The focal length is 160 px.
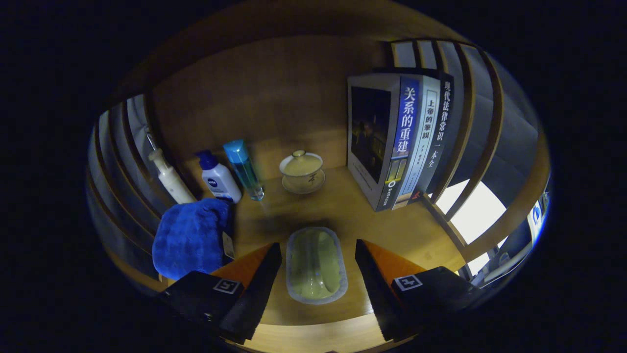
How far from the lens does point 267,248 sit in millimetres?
132

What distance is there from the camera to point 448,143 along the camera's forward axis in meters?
0.180

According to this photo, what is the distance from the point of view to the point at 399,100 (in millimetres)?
145

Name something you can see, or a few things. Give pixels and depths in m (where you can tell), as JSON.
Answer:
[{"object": "blue cap", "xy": [207, 160], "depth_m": 0.236}, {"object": "white pump bottle", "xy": [169, 179]}, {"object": "clear blue bottle", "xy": [243, 170]}]

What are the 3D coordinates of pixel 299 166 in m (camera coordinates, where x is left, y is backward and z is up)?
(0.035, -0.297, 0.035)

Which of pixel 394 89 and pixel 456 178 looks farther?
pixel 456 178

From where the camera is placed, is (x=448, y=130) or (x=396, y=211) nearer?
(x=448, y=130)

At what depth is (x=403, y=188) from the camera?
0.238m

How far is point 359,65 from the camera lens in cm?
23.6

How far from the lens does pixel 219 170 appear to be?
257mm

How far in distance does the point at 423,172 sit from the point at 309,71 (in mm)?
295

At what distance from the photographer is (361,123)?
0.850 feet

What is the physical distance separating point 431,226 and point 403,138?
193 millimetres

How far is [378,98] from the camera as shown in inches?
7.17

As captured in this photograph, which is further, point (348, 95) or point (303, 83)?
point (348, 95)

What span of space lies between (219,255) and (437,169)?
37.0 cm

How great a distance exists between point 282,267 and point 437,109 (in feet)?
1.103

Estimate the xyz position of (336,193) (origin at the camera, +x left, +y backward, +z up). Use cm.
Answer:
(-3.6, -32.8, -2.6)
